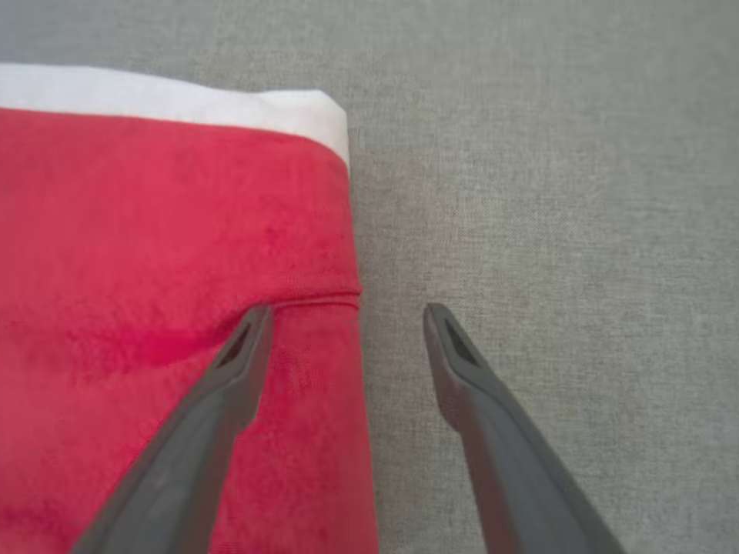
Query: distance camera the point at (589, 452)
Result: 0.113 m
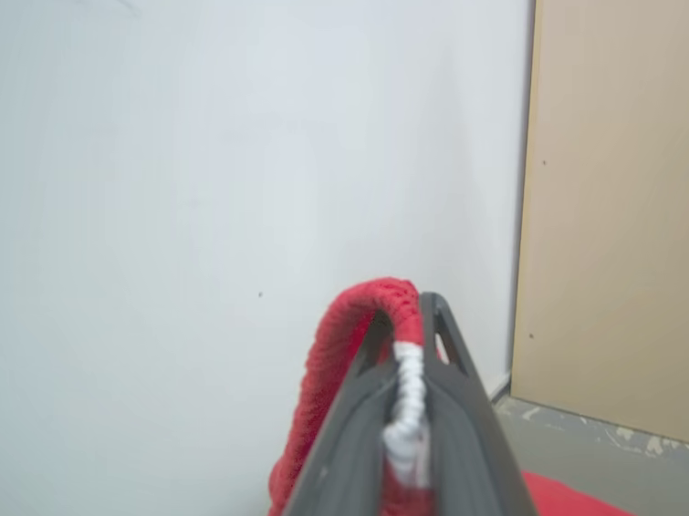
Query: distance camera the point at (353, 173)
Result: 0.711 m
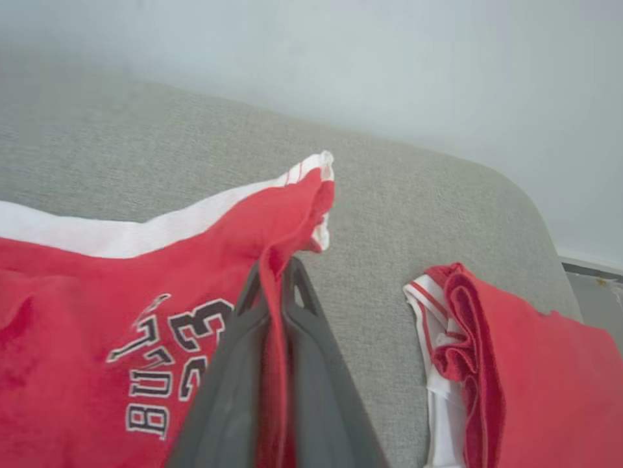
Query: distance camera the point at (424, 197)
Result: 0.278 m
